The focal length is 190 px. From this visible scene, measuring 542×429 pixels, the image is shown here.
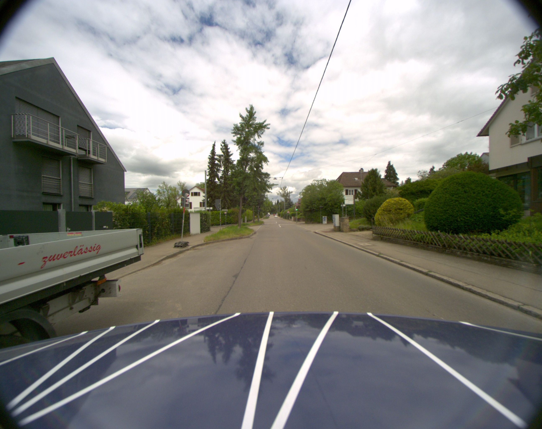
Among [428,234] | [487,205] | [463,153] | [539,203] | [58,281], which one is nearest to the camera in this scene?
[58,281]

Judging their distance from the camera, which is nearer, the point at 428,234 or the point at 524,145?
the point at 428,234

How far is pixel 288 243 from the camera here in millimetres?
10852

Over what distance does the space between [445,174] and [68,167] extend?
5143cm

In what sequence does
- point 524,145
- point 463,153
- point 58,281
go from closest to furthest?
point 58,281, point 524,145, point 463,153

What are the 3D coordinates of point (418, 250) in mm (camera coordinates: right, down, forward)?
(5829, 1342, 7571)

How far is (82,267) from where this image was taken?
2.06 meters

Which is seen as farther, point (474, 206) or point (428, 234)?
point (428, 234)

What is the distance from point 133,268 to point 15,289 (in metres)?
1.29

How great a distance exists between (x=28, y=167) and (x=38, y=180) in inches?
31.1

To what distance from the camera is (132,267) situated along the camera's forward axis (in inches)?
110

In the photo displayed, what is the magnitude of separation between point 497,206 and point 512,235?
0.95 metres

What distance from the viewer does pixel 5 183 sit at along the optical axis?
9670 millimetres

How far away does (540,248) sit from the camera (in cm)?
468

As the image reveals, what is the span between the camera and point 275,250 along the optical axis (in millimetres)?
8842

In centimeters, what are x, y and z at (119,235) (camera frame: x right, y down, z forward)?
(-621, 76, 774)

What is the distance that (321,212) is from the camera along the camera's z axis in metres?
29.7

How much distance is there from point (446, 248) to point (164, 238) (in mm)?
12678

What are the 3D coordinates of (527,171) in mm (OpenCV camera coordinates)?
(15844, -2793, 11804)

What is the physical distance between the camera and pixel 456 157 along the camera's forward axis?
39.7 metres

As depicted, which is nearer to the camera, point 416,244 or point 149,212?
point 416,244

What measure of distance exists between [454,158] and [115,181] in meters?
58.1

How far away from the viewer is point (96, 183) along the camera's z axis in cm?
1465
